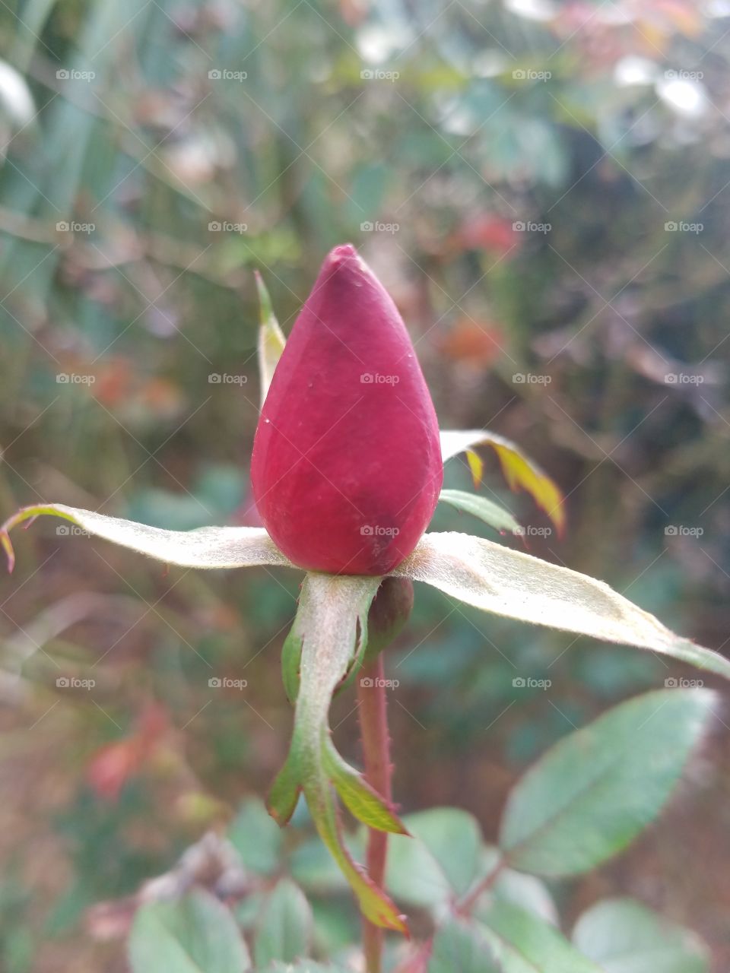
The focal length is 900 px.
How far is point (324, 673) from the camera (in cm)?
7.0
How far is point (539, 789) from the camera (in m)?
0.109
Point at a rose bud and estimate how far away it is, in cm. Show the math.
Position in the image: (347, 431)
Endpoints: (344, 572), (347, 244)
Span in pixels = √((347 - 344)² + (572 - 244)²) = 328 px
Actual span ≈ 2.7 cm
Depth = focal length · actual span / span in pixels = 900 · 2.7 / 328 = 7.4 cm
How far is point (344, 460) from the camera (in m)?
0.074
